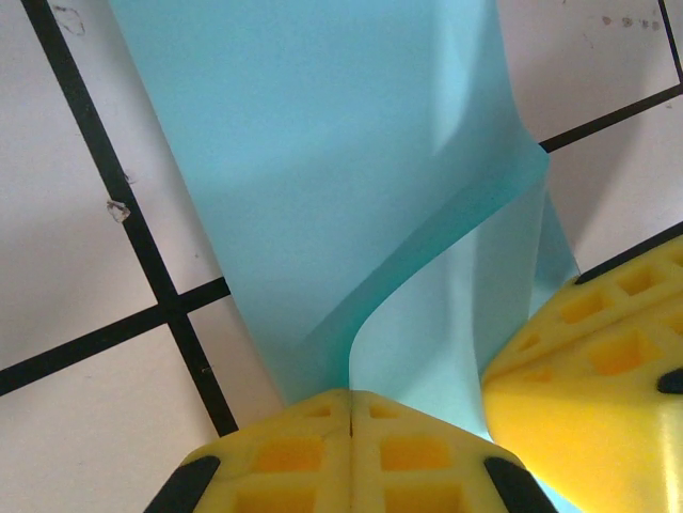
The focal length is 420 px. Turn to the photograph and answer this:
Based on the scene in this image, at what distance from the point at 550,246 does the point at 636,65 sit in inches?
3.23

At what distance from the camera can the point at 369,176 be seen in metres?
0.10

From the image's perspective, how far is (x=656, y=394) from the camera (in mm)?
62

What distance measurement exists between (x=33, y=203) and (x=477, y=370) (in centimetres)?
9.6

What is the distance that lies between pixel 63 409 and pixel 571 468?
0.303 ft

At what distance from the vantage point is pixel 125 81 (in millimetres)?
80

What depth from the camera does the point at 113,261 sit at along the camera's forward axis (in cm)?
7.8

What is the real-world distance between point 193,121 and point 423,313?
6.4cm

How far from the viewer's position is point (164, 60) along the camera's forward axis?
8.3 cm

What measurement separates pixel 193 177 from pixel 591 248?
122 mm

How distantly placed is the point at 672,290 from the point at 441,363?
1.86 inches

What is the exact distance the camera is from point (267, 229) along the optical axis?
8.9cm

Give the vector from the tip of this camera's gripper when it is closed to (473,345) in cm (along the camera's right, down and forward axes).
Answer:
(3.0, -1.4, 0.5)

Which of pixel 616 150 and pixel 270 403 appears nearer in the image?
pixel 270 403

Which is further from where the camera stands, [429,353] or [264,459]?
[429,353]

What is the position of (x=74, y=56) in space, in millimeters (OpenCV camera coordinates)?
(-49, -37, 77)

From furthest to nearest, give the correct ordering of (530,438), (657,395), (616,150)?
(616,150) > (530,438) > (657,395)

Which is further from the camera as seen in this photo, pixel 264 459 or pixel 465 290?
pixel 465 290

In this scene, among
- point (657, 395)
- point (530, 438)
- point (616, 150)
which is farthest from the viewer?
point (616, 150)

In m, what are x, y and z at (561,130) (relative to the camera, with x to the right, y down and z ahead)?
(0.070, -0.040, 0.132)

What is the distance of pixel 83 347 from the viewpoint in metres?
0.07

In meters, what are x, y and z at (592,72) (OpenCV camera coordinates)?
(0.084, -0.062, 0.139)

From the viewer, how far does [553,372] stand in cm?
8.0

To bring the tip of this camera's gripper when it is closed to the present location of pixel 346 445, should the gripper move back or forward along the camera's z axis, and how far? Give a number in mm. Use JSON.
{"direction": "back", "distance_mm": 26}

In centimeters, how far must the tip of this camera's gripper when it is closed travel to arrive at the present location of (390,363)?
1.5

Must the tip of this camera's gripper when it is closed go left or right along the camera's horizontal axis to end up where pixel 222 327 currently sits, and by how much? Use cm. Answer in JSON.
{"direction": "left", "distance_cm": 2.5}

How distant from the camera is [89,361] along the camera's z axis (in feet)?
0.25
